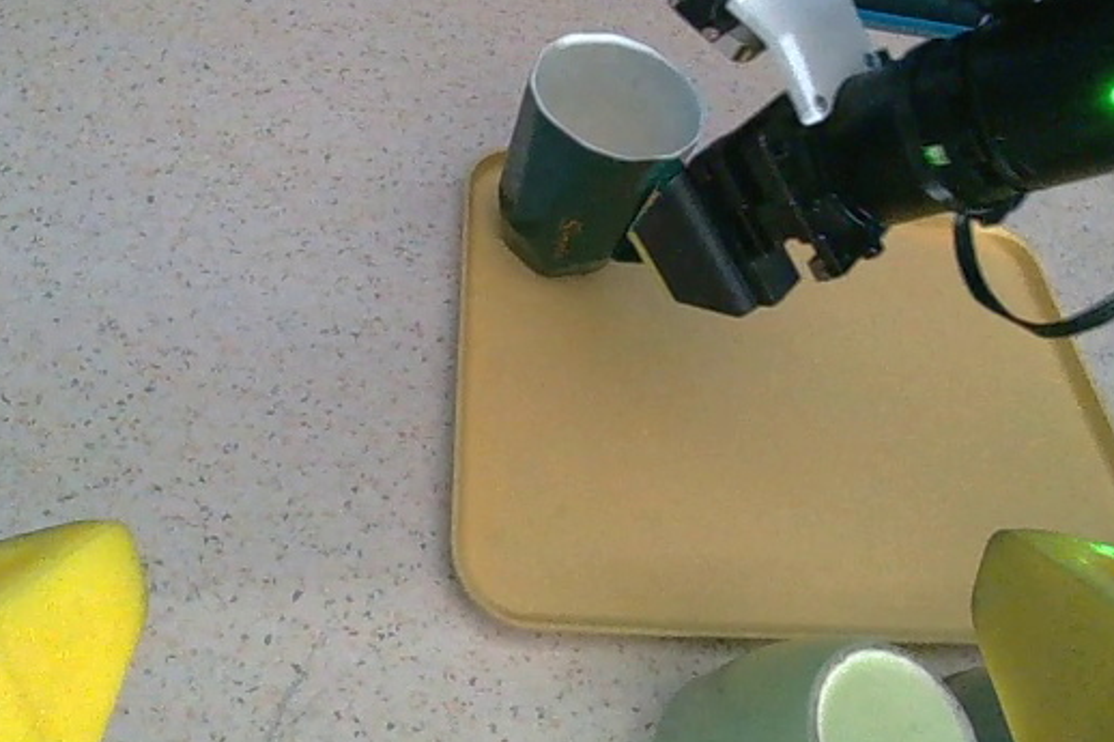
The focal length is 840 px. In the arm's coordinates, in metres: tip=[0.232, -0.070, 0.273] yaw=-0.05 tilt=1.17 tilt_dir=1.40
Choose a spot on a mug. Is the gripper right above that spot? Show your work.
Mug: pixel (598, 160)
Spot straight below the gripper: below the picture
Offset right in the picture ≈ 0.058 m
Offset up in the picture ≈ 0.229 m
Picture right, in the arm's axes = (cos(yaw), sin(yaw)) = (cos(-0.05), sin(-0.05)) = (0.999, -0.050)
Picture up, in the arm's axes = (-sin(yaw), cos(yaw)) = (0.050, 0.999)
Move = offset right × picture right + offset up × picture up = 0.058 × (0.999, -0.050) + 0.229 × (0.050, 0.999) = (0.069, 0.226) m
Target = tip + move = (0.232, -0.070) + (0.069, 0.226) = (0.301, 0.156) m
Length of the move = √(0.069² + 0.226²) = 0.236 m
Lined up (within 0.02 m)? 0.236 ≥ 0.02, so no
